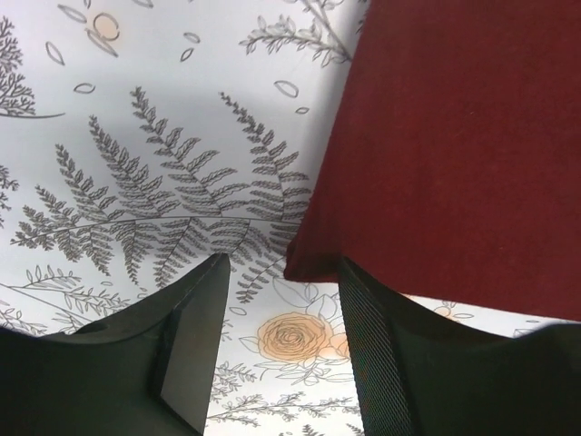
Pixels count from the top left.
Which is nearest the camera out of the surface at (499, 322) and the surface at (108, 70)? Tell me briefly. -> The surface at (108, 70), by the look of it.
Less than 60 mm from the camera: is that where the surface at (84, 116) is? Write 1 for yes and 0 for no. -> 0
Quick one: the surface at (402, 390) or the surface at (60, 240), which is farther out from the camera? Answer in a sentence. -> The surface at (60, 240) is deeper.
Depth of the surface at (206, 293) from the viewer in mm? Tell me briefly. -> Somewhere near 110 mm.
